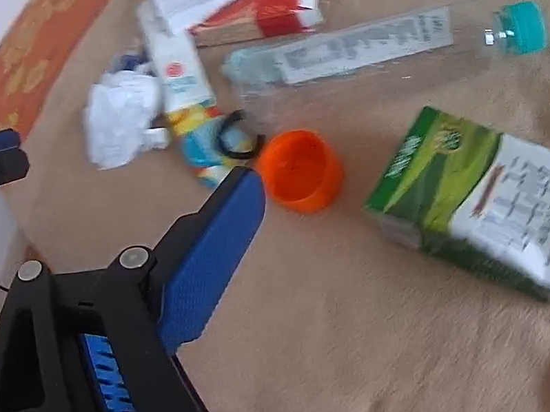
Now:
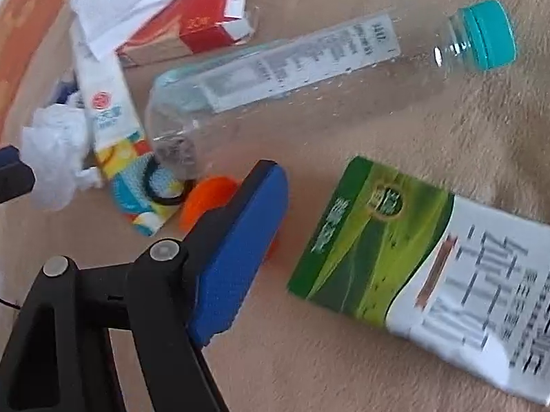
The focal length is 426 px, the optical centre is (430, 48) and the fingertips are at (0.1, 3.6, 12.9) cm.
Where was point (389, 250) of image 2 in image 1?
[450, 176]
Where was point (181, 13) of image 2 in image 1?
[257, 1]
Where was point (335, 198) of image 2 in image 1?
[408, 136]
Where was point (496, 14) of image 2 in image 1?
[532, 12]
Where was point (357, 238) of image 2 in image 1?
[425, 167]
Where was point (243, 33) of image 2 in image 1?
[315, 21]
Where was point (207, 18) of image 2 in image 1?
[283, 7]
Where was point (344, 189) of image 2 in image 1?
[417, 130]
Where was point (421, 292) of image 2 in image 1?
[476, 206]
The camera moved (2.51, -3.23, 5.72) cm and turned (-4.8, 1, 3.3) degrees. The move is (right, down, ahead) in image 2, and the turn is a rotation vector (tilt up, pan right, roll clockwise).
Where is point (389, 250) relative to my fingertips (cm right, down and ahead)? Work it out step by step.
Match in image 1: (450, 176)
Lens distortion: too large to triangulate
Estimated depth ≈ 14.6 cm
Right of the camera ≈ -1.5 cm
Down from the camera ≈ 7.6 cm
From the fingertips = (right, down, depth) − fingertips = (-1.5, 7.6, 14.6) − (0.1, 3.6, 12.9) = (-1.6, 4.0, 1.7) cm
Would closing now pinch that exact spot? no
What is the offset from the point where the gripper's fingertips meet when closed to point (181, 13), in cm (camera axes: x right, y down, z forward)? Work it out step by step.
Match in image 1: (257, 1)
Lens distortion: too large to triangulate
Estimated depth ≈ 26.3 cm
Right of the camera ≈ -17.6 cm
Down from the camera ≈ -2.5 cm
From the fingertips = (right, down, depth) − fingertips = (-17.6, -2.5, 26.3) − (0.1, 3.6, 12.9) = (-17.7, -6.1, 13.4) cm
Would closing now pinch that exact spot? no
